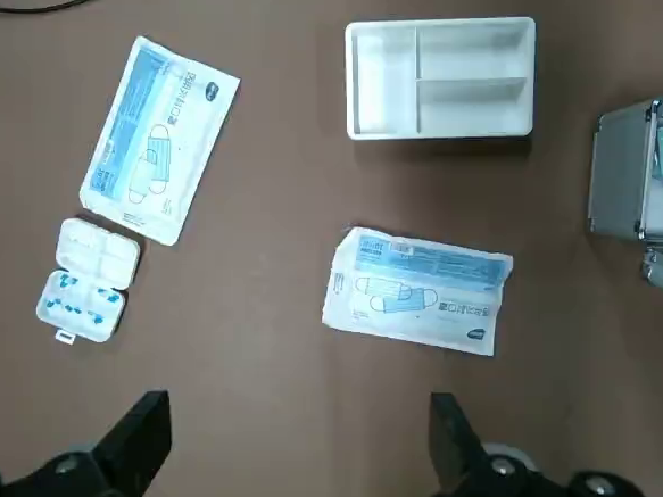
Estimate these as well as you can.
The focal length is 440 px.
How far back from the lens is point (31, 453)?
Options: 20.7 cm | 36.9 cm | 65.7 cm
65.7 cm
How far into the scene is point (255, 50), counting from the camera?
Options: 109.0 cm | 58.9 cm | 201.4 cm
58.9 cm
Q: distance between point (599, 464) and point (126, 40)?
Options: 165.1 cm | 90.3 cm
90.3 cm
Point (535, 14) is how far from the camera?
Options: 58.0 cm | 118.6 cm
58.0 cm
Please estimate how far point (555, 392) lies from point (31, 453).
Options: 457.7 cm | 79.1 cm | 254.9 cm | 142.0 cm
79.1 cm
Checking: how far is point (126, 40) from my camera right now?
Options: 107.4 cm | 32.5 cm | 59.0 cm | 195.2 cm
59.0 cm
